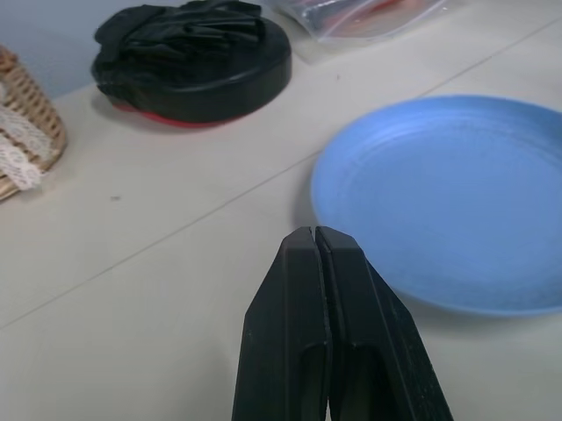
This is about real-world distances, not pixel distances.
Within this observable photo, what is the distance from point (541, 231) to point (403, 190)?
0.085m

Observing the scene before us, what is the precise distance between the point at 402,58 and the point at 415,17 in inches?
3.97

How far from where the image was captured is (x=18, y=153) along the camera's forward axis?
32.0cm

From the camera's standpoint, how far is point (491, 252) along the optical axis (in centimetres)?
20.1

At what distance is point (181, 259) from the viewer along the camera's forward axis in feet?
0.810

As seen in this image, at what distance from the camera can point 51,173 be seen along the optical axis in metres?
0.355

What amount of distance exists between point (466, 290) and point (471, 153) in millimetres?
119

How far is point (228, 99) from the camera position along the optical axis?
34.9 centimetres

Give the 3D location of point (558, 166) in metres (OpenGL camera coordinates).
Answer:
(0.193, 0.032, -0.235)

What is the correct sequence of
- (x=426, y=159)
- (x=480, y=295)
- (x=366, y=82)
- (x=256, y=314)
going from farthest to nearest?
(x=366, y=82)
(x=426, y=159)
(x=480, y=295)
(x=256, y=314)

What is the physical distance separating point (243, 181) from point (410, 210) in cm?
13.6

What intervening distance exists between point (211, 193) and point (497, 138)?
231 millimetres

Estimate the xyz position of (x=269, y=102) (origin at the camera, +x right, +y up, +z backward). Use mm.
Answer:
(-14, 120, -373)

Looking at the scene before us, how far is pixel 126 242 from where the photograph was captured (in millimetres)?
268

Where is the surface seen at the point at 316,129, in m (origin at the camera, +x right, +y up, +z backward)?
(0.033, 0.079, -0.325)

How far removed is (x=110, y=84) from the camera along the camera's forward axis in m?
0.371

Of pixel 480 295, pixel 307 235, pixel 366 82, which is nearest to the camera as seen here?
pixel 307 235

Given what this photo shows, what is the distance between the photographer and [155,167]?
33.1cm

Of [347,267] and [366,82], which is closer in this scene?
[347,267]

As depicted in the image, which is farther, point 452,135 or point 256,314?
point 452,135

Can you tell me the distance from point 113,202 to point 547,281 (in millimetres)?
323

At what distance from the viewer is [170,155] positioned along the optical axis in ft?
1.118

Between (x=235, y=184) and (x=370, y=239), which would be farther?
(x=235, y=184)
